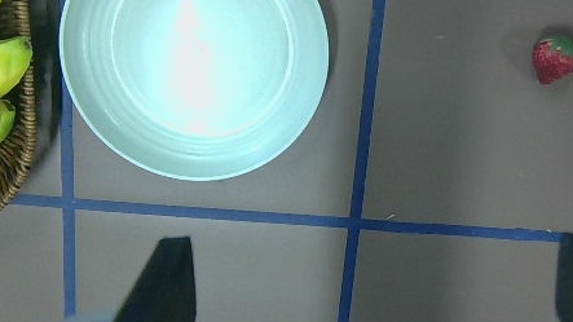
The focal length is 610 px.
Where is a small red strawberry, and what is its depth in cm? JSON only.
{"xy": [555, 52], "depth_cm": 45.1}
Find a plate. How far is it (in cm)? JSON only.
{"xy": [195, 44], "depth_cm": 46.2}
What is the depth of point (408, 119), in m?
0.488
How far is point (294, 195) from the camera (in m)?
0.503
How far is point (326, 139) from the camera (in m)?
0.491
